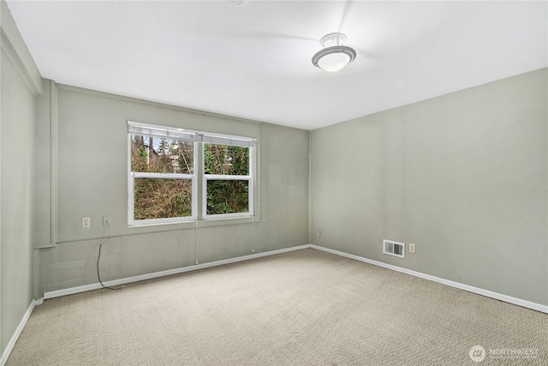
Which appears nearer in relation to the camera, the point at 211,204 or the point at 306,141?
the point at 211,204

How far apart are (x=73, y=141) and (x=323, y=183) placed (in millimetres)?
3725

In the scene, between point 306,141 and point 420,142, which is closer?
point 420,142

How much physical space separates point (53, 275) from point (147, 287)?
3.11ft

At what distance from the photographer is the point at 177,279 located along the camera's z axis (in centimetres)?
333

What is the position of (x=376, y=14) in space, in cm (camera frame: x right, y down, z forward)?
(67, -110, 172)

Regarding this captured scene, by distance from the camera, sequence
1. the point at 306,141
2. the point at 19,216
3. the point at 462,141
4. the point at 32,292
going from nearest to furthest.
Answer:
the point at 19,216 → the point at 32,292 → the point at 462,141 → the point at 306,141

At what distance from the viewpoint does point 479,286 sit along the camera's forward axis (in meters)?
2.91

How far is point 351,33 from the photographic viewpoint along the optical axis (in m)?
1.93

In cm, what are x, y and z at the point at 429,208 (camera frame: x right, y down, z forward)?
(198, 33, 336)

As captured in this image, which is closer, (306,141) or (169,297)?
(169,297)

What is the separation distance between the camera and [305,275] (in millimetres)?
3520

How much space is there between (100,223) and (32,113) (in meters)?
1.30

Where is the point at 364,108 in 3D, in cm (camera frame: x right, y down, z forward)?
(130, -107, 379)

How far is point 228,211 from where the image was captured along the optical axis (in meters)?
4.23

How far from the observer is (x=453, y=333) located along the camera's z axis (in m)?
2.14

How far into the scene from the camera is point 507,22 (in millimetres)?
1837

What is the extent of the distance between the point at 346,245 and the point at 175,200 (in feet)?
9.22

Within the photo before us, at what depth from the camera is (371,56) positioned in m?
2.28

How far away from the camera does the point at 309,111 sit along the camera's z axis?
3906 mm

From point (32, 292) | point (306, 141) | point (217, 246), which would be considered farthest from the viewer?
point (306, 141)

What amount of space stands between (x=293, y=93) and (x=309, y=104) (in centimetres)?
49

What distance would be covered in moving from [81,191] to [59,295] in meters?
1.13
